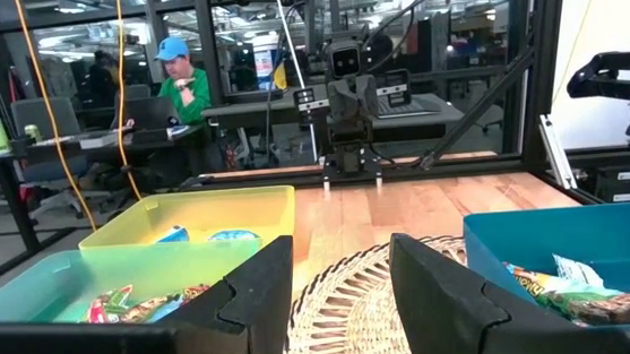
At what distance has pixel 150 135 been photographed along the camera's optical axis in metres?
2.036

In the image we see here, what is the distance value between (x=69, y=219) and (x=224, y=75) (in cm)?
303.6

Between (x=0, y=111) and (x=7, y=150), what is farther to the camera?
(x=0, y=111)

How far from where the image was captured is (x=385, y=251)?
47.2 cm

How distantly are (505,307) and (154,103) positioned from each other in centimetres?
257.2

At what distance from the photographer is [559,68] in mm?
714

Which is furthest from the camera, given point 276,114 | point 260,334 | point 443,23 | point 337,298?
point 443,23

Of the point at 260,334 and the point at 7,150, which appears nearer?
the point at 260,334

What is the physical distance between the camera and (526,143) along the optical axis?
72.7 centimetres

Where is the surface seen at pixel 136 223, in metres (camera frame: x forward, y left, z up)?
(0.568, 0.281, -0.073)

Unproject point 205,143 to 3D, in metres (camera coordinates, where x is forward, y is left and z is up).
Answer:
(2.343, 0.703, 0.216)

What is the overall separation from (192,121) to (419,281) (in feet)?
8.310

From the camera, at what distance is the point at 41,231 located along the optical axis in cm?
314.6

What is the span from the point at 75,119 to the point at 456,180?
378.2 cm

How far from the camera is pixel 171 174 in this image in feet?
7.738

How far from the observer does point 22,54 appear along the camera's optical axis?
12.173 ft

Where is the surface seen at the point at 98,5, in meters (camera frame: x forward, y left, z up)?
(3.740, 2.215, 1.761)

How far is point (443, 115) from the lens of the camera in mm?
1053

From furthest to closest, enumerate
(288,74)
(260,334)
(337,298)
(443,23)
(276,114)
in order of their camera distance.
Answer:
(443,23), (288,74), (276,114), (337,298), (260,334)

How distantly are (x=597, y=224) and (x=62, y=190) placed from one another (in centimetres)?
429.9

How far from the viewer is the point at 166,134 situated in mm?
2029

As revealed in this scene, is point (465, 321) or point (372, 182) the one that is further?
point (372, 182)

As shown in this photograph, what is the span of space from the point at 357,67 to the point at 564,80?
442mm
